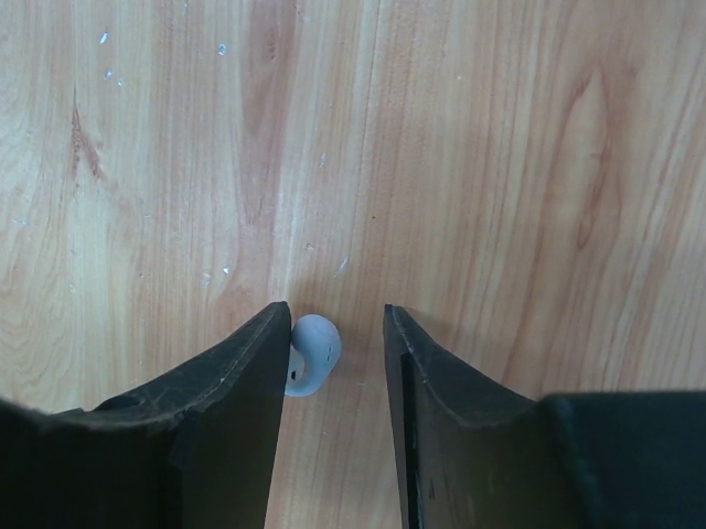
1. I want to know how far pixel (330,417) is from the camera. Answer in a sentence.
The camera is 6.5 in from pixel (330,417).
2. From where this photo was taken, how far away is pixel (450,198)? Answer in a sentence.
The depth is 5.5 in.
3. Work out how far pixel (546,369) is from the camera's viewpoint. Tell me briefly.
5.7 in, roughly.
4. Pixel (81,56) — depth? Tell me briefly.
Looks like 6.0 in.
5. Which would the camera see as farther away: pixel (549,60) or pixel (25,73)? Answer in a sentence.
My answer is pixel (25,73).
